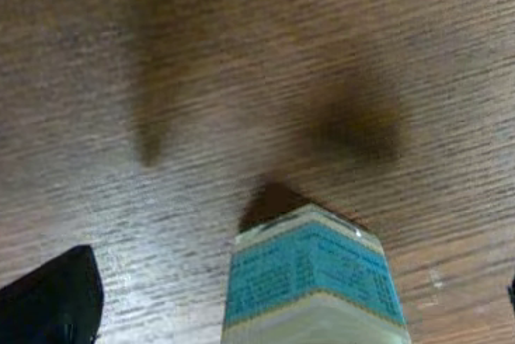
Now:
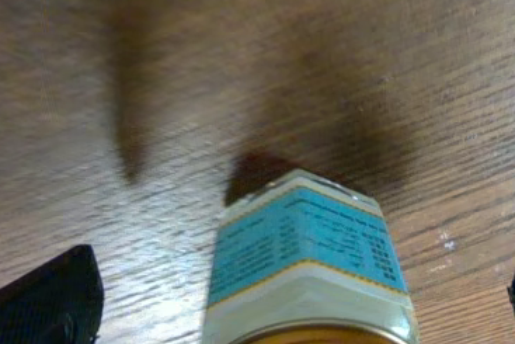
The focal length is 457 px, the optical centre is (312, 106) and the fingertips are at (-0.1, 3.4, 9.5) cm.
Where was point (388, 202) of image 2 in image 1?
[388, 241]
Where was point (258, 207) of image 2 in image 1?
[273, 236]
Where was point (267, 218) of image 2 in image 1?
[282, 248]
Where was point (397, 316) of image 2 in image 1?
out of view
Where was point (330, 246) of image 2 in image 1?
[341, 279]
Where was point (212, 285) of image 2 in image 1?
[228, 307]
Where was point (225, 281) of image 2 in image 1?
[242, 304]
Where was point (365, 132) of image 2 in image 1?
[375, 176]
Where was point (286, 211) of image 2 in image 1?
[301, 243]
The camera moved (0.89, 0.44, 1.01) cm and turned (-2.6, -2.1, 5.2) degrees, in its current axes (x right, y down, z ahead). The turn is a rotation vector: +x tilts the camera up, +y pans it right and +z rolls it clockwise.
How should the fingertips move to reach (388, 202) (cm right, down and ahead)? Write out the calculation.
Match in image 1: (388, 241)
Lens distortion: small
Corrected for the turn = (388, 241) rotated by (2.6, 2.1, -5.2) degrees = (415, 212)
Disparity in x = 415 - 388 = 27 px
Pixels from centre = 415 - 312 = 103 px
Depth = (focal length * move right - pixels from centre * move ahead) / disparity = (457 * 0.89 - 103 * 1.01) / 27 = (406.73 - 104.03) / 27 = 302.7 / 27 = 11.2 cm
Right of the camera = (x - centre x) * depth / focal length = (388 - 312) * 11.2 / 457 = 1.9 cm
Down from the camera = (y - centre y) * depth / focal length = (202 - 106) * 11.2 / 457 = 2.4 cm
From the fingertips = (right, down, depth) - fingertips = (1.9, 2.4, 11.2) - (-0.1, 3.4, 9.5) = (2.0, -1.0, 1.7) cm
Between the fingers? no
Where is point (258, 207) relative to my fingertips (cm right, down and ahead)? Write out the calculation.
Match in image 1: (273, 236)
Lens distortion: small
Corrected for the turn = (273, 236) rotated by (2.6, 2.1, -5.2) degrees = (301, 216)
Disparity in x = 301 - 258 = 43 px
Pixels from centre = 301 - 312 = -11 px
Depth = (focal length * move right - pixels from centre * move ahead) / disparity = (457 * 0.89 - (-11) * 1.01) / 43 = (406.73 - (-11.11)) / 43 = 417.84 / 43 = 9.7 cm
Right of the camera = (x - centre x) * depth / focal length = (258 - 312) * 9.7 / 457 = -1.1 cm
Down from the camera = (y - centre y) * depth / focal length = (207 - 106) * 9.7 / 457 = 2.1 cm
From the fingertips = (right, down, depth) - fingertips = (-1.1, 2.1, 9.7) - (-0.1, 3.4, 9.5) = (-1.0, -1.3, 0.2) cm
Between the fingers? maybe
